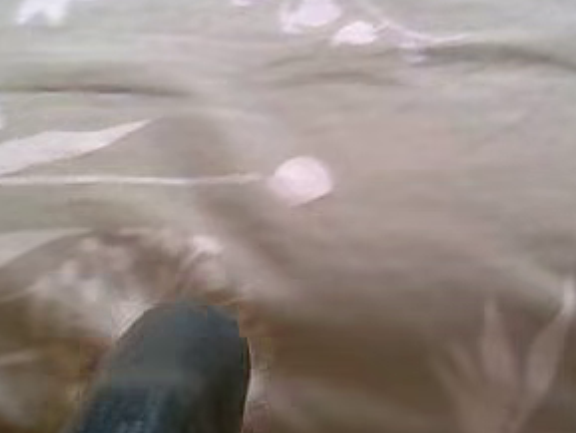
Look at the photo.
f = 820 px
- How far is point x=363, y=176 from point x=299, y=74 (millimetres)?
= 51
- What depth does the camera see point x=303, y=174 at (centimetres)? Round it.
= 28
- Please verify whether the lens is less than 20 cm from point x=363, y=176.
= no
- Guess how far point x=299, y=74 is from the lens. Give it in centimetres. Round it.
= 30
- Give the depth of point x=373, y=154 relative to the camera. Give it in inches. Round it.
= 11
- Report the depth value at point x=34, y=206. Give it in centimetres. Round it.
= 30
